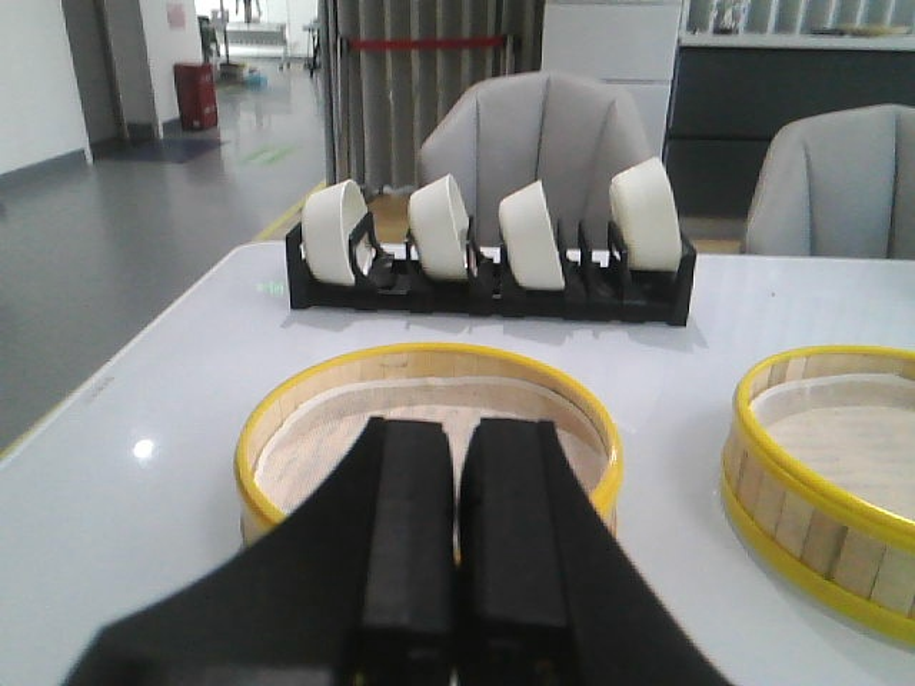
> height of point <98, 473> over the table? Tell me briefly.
It's 0.0 inches up.
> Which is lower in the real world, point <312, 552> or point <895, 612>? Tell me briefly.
Point <895, 612> is lower.
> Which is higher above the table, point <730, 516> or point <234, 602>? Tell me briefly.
It's point <234, 602>.
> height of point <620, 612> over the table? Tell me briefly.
Its height is 9.3 inches.
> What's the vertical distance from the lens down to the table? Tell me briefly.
It's 11.6 inches up.
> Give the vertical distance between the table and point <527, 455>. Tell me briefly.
Its height is 9.2 inches.
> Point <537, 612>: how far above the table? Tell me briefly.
Its height is 9.3 inches.
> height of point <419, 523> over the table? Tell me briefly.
Its height is 9.3 inches.
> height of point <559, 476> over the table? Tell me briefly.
Its height is 9.2 inches.
